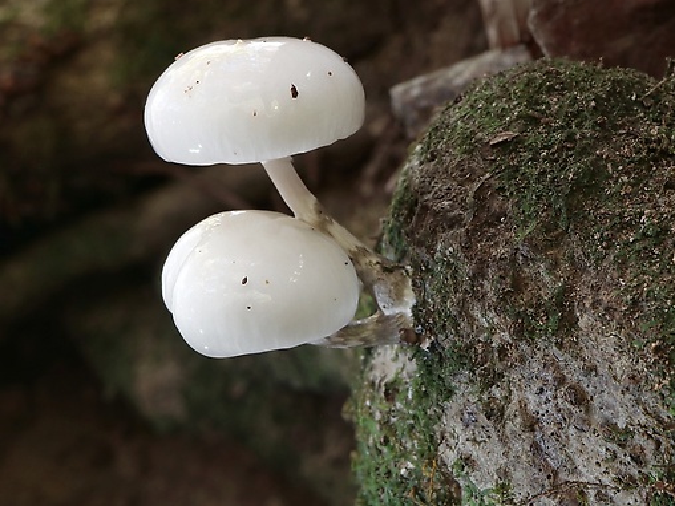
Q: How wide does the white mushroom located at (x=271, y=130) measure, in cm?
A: Around 3.5 cm.
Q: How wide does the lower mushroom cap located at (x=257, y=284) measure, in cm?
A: Around 3.6 cm.
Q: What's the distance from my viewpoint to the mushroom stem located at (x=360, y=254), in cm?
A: Around 24.6 cm.
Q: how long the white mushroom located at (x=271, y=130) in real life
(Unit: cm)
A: Around 6.0 cm.
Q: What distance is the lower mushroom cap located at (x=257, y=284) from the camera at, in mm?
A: Around 212 mm.
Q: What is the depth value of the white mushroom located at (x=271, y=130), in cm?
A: Around 20.7 cm.
